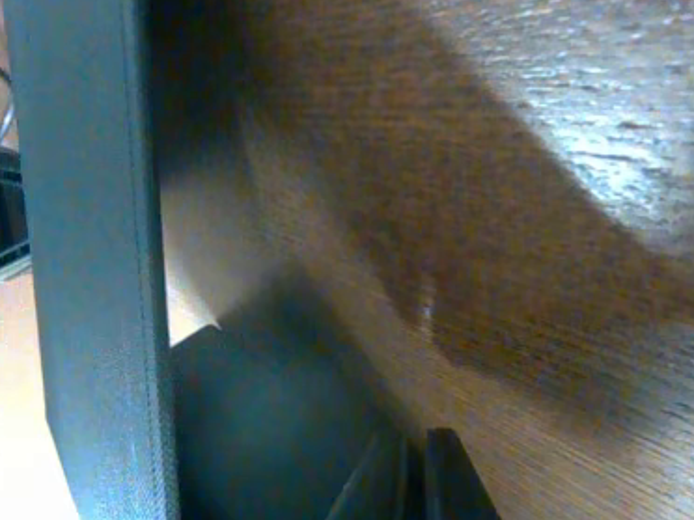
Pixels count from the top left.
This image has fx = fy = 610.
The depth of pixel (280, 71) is 10.0 centimetres.
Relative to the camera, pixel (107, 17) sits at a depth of 9.1 centimetres.
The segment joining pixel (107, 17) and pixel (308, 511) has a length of 13.8 centimetres.
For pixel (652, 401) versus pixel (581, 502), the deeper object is pixel (581, 502).
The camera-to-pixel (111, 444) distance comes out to 13.0 centimetres.
